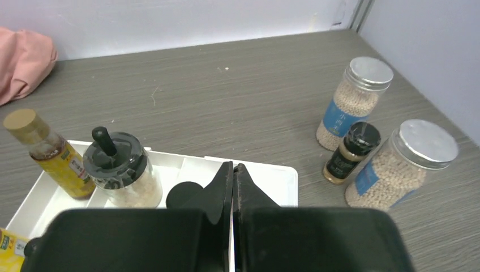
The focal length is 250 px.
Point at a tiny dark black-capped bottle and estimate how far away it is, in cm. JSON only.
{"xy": [362, 139], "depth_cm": 30.3}
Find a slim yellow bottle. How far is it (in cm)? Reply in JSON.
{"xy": [52, 152], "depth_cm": 26.7}
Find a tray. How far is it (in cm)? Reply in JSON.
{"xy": [179, 168], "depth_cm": 38.2}
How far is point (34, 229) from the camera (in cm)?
31.9
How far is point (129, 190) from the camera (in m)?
0.277
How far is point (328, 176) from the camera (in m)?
0.381
